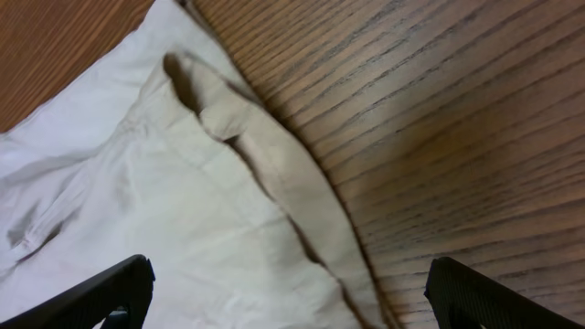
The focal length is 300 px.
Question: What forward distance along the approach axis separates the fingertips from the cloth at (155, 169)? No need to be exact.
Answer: 5in

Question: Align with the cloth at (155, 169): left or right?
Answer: left

